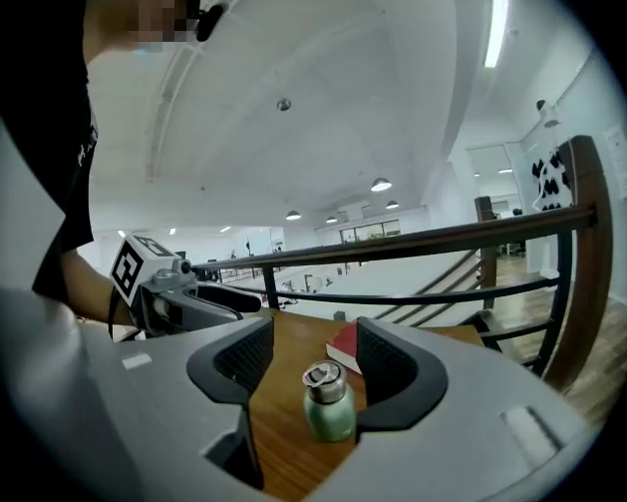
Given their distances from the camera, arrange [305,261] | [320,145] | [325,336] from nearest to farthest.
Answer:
1. [325,336]
2. [305,261]
3. [320,145]

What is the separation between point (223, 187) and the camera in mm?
3627

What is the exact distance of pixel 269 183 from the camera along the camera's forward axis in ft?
14.111

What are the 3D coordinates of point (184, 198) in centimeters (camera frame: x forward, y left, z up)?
(296.2, 322.4, 129.7)

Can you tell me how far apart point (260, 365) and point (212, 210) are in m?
4.620

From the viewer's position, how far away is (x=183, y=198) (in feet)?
9.643

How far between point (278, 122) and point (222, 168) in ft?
6.247

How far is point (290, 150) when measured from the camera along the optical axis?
313.0cm

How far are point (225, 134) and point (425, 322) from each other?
14.720 feet

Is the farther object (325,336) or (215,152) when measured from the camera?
(215,152)

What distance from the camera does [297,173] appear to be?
4048mm

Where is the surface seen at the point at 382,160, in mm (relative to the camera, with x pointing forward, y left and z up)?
(3718, -1998, 2624)

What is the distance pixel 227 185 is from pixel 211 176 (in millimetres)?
535

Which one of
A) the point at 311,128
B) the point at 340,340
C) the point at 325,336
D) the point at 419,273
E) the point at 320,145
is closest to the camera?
the point at 340,340

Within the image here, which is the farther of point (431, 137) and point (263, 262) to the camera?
point (431, 137)

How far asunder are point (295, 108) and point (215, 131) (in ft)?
5.187

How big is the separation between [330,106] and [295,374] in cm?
341.8

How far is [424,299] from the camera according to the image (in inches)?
17.31

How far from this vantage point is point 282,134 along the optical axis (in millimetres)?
2608

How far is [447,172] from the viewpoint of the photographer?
200.7 cm

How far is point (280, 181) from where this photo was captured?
4309mm

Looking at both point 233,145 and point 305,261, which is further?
point 233,145

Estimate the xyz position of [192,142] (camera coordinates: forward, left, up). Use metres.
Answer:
(2.119, 2.444, 2.169)
